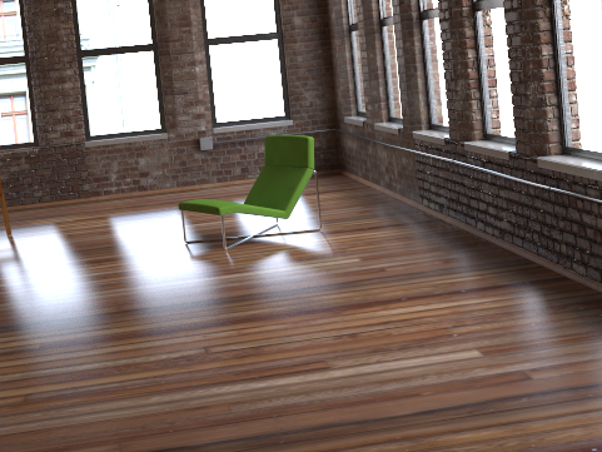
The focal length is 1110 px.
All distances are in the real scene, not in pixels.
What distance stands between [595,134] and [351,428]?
9.36 ft

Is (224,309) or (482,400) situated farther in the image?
(224,309)

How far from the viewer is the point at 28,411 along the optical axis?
508 centimetres

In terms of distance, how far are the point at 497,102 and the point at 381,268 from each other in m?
1.59

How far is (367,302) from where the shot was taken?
6.52m

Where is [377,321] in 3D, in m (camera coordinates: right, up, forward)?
(0.41, -0.51, 6.07)

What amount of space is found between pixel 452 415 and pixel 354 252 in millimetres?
3675

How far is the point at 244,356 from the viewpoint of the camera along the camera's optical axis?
18.5ft

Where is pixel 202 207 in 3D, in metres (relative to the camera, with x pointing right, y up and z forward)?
(-0.78, 0.15, 8.82)

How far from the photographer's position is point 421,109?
9.78m

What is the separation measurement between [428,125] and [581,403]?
5565 mm

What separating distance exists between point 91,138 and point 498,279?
7248 millimetres

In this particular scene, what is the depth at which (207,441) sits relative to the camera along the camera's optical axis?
4.46 meters

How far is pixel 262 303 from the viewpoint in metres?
6.75

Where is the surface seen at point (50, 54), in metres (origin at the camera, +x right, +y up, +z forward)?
(-2.87, 1.96, 12.54)

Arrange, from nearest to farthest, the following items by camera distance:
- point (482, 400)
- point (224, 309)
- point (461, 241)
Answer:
point (482, 400) → point (224, 309) → point (461, 241)

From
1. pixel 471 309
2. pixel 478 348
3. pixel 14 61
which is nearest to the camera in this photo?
pixel 478 348

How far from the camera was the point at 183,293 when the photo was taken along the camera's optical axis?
286 inches

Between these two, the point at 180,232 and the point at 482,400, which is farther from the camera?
the point at 180,232

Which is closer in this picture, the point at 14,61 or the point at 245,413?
the point at 245,413

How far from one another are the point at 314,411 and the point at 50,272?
430 centimetres

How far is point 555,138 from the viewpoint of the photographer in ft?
22.7

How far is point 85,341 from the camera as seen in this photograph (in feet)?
20.5
